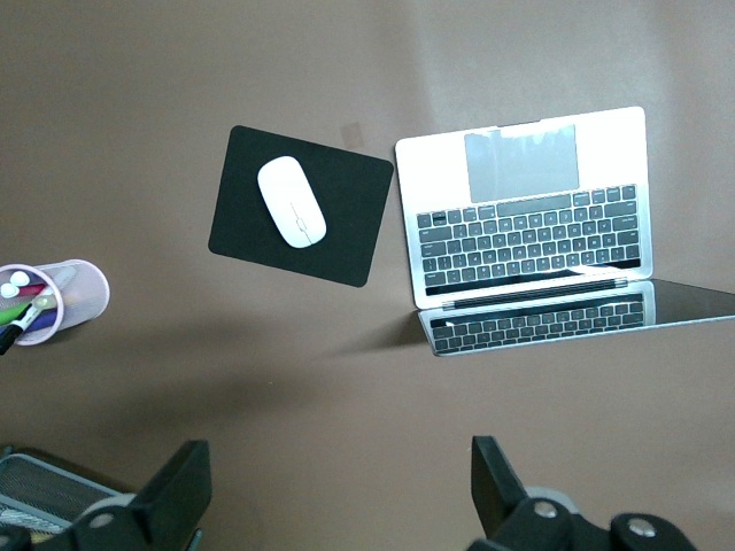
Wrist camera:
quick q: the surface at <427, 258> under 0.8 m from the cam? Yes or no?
Yes

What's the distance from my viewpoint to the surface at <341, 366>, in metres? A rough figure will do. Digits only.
0.58

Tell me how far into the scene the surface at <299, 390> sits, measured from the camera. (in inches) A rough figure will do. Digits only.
23

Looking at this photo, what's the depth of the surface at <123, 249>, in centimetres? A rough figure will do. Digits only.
57

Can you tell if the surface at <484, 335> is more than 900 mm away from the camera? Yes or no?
No

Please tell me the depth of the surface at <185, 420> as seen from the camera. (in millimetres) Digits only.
595

